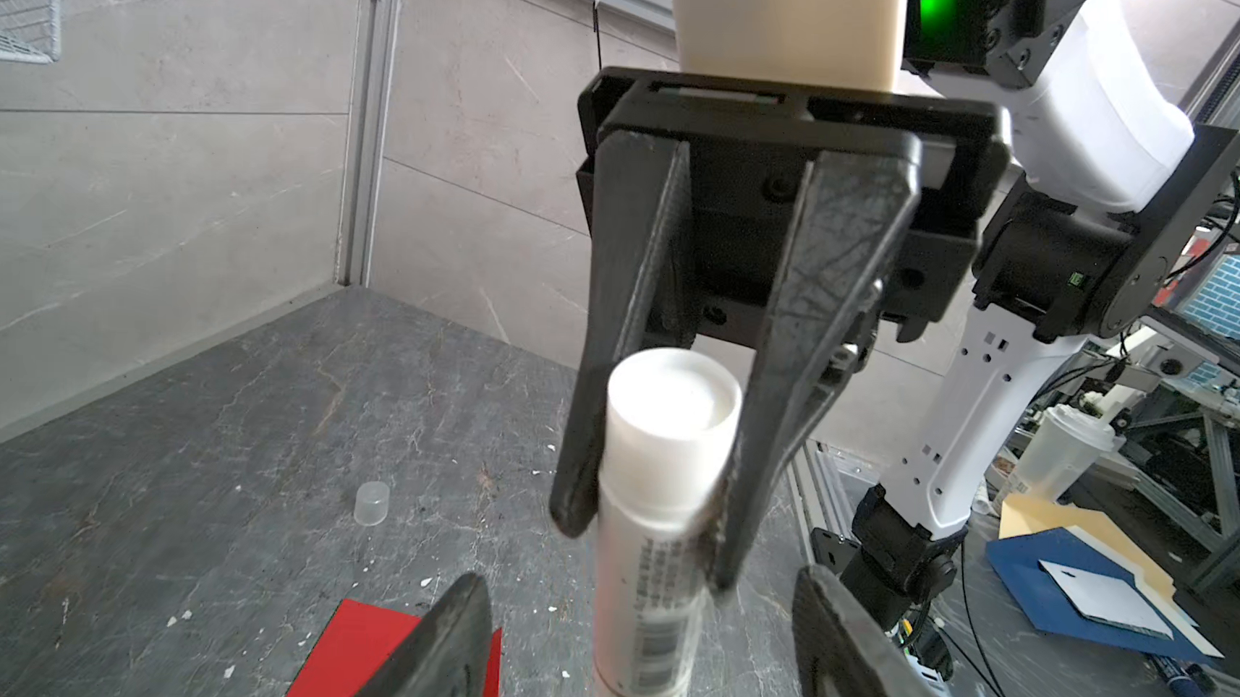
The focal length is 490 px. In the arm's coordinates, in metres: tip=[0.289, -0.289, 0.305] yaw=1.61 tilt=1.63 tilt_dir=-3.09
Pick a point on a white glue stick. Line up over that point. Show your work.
White glue stick: at (651, 515)
Where the gripper would land: (639, 606)
Gap right in the picture ≈ -0.004 m
Gap up in the picture ≈ -0.003 m
Picture right, in the arm's axes = (cos(yaw), sin(yaw)) = (cos(1.61), sin(1.61)) = (-0.039, 0.999)
Picture up, in the arm's axes = (-sin(yaw), cos(yaw)) = (-0.999, -0.039)
Move = gap right * picture right + gap up * picture up = -0.004 * (-0.039, 0.999) + (-0.003) * (-0.999, -0.039) = (0.003, -0.004) m
New position = tip + move = (0.289, -0.289) + (0.003, -0.004) = (0.292, -0.293) m
Length of the move = sqrt(0.003^2 + (-0.004)^2) = 0.005 m
Already lined up (within 0.02 m)? 0.005 < 0.02, so yes
